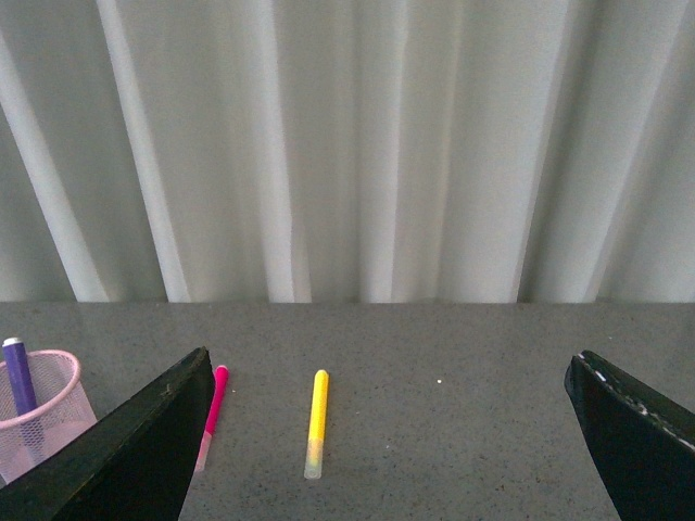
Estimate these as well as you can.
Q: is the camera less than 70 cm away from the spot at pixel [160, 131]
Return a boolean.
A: true
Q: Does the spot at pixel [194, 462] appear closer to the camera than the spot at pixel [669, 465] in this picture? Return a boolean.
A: false
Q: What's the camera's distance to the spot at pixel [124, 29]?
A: 45.9 cm
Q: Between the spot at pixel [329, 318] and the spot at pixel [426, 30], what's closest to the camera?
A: the spot at pixel [426, 30]
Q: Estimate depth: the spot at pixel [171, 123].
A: 52.8 cm
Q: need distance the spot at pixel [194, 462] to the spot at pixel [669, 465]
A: 8.9 cm
